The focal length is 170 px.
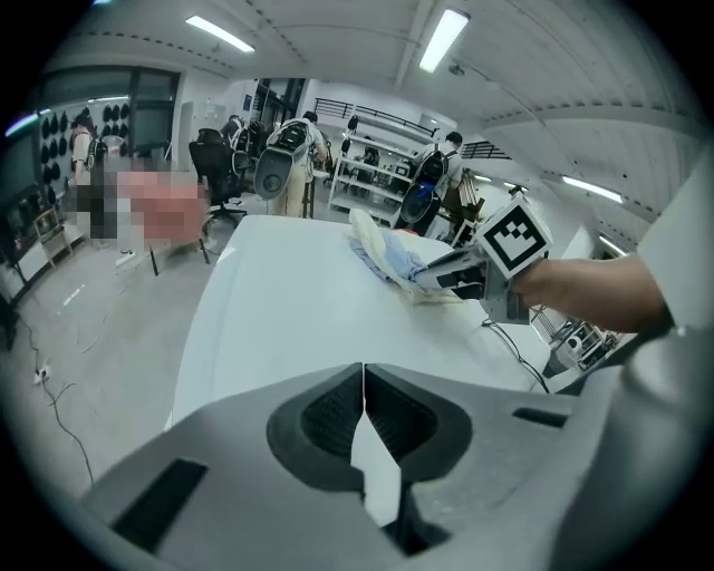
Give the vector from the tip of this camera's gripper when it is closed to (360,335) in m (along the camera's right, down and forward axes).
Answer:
(-0.006, 0.016, 0.104)

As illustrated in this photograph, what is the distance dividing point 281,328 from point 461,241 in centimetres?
410.9

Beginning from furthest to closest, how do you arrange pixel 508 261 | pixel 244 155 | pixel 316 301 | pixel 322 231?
pixel 244 155 → pixel 322 231 → pixel 316 301 → pixel 508 261

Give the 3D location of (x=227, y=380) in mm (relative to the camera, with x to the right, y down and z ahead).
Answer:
(-129, 97, 124)

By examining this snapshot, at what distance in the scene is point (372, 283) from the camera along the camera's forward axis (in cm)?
30.7

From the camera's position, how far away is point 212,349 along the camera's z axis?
140 mm

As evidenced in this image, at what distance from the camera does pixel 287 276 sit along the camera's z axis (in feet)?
0.859

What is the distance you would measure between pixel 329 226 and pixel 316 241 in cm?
11.0

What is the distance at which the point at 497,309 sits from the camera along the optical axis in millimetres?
195

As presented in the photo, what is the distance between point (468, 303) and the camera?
34.9 centimetres

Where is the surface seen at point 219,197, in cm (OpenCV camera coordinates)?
(-151.7, -91.1, 139.0)

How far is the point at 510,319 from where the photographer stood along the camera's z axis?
18.4 centimetres

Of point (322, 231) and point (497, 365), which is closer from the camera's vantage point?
point (497, 365)

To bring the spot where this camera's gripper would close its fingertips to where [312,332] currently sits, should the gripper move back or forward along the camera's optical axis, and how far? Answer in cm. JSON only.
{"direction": "forward", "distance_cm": 8.8}

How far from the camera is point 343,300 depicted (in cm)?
25.4

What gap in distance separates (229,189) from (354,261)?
2.054 m

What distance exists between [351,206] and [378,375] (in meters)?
3.377

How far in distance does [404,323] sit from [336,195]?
12.344 ft

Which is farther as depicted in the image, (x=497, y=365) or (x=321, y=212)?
(x=321, y=212)

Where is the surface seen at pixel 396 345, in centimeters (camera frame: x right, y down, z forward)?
(5.0, 8.5, 21.6)

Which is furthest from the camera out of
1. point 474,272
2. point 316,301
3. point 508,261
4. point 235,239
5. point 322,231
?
point 322,231

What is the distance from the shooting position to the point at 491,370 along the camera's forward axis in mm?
217

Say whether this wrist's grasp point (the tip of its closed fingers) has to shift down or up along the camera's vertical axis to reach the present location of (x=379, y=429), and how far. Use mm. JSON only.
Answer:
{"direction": "down", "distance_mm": 40}

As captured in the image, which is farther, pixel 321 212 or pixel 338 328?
pixel 321 212

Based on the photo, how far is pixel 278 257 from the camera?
0.294 m

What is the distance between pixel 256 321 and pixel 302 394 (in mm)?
157

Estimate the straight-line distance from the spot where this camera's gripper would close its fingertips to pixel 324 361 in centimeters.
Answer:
8.6
